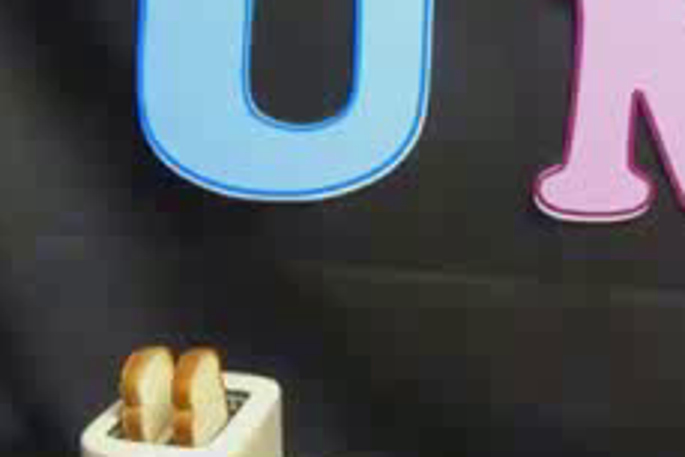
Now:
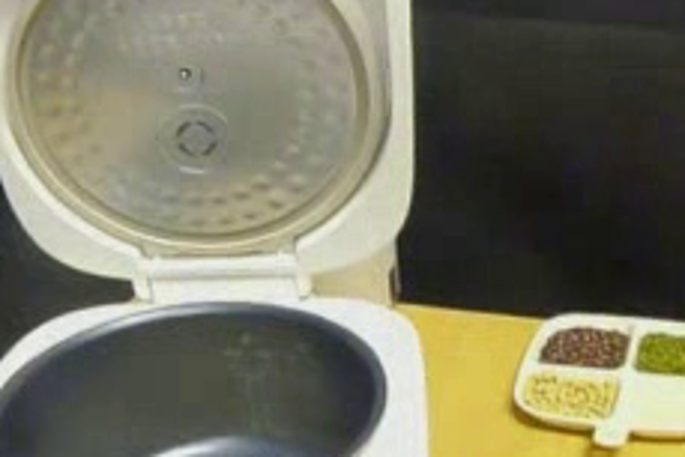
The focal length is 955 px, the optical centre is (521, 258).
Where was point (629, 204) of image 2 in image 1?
[488, 428]
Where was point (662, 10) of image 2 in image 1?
[517, 259]
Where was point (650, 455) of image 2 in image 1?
out of view
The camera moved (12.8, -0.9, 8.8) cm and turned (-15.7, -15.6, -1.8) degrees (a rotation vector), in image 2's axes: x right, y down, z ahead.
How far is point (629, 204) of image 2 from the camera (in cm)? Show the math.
Match in image 1: (488, 428)
Lens distortion: too large to triangulate
Depth by eye ≈ 85.7 cm
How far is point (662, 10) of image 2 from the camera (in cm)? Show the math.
Match in image 1: (517, 259)
Lens distortion: too large to triangulate
Depth by eye ≈ 78.4 cm
